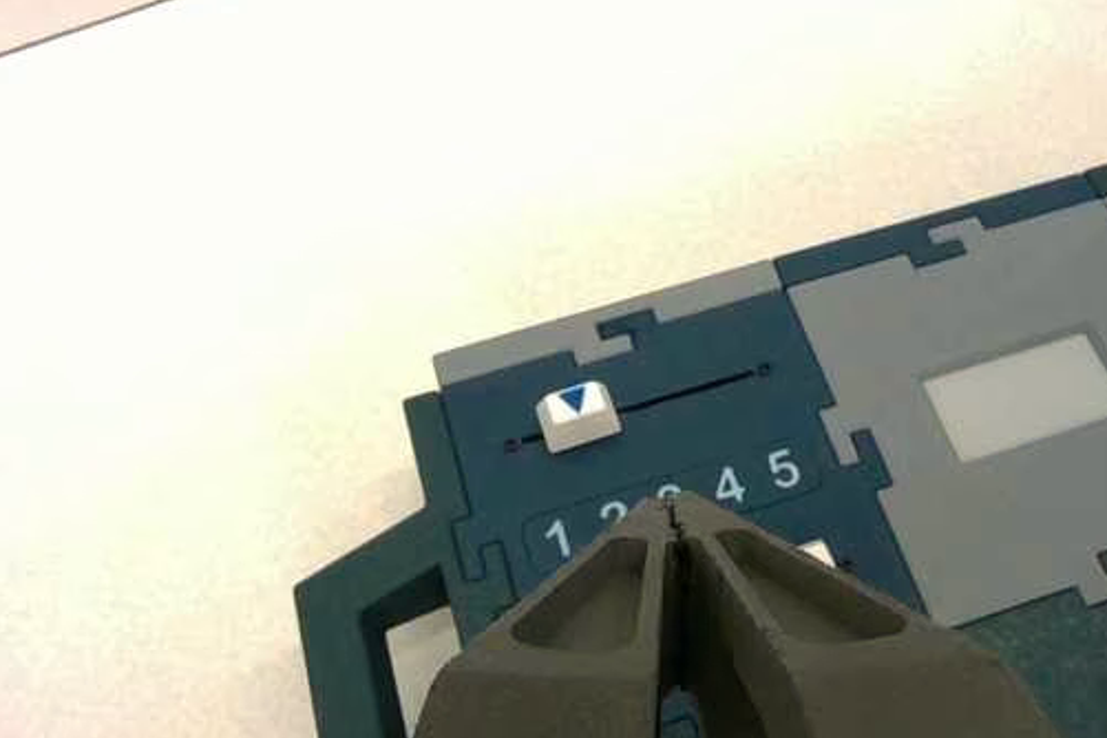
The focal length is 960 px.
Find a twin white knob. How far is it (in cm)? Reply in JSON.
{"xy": [580, 412], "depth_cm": 23.6}
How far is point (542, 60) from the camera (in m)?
0.413
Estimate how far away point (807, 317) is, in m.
0.262
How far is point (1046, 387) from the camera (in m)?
0.252
